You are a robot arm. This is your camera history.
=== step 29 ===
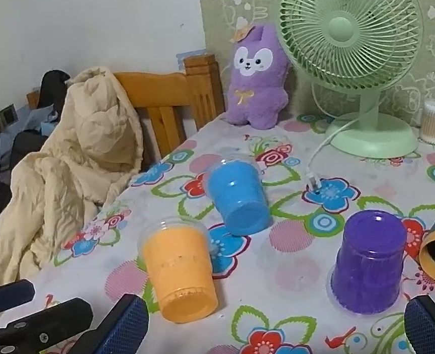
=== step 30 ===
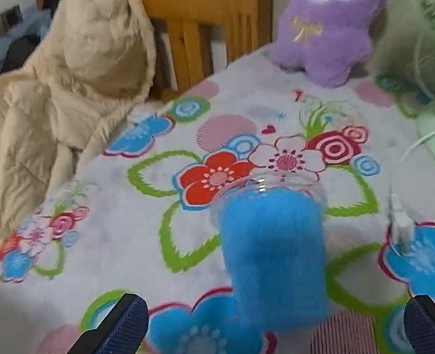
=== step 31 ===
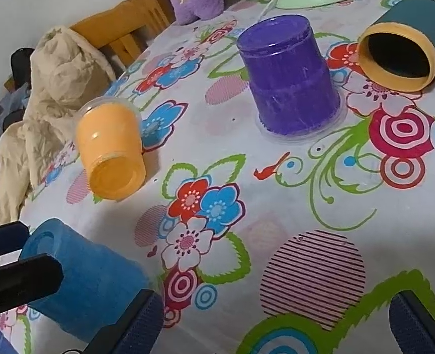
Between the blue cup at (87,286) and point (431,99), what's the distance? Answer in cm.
approx. 27 centimeters
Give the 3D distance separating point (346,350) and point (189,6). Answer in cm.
approx. 62 centimeters
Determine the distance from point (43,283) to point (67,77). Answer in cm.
approx. 74 centimeters
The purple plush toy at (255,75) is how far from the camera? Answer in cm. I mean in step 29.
approx. 59 centimeters
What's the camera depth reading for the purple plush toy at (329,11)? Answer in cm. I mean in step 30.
approx. 32 centimeters
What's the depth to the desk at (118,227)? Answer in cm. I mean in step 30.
approx. 25 centimeters
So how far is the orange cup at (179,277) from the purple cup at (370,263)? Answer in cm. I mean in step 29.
approx. 16 centimeters
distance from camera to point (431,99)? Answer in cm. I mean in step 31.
approx. 19 centimeters
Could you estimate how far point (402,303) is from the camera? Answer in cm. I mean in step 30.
approx. 17 centimeters
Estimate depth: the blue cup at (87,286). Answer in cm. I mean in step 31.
approx. 15 centimeters
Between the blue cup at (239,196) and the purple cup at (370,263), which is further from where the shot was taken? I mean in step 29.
the blue cup
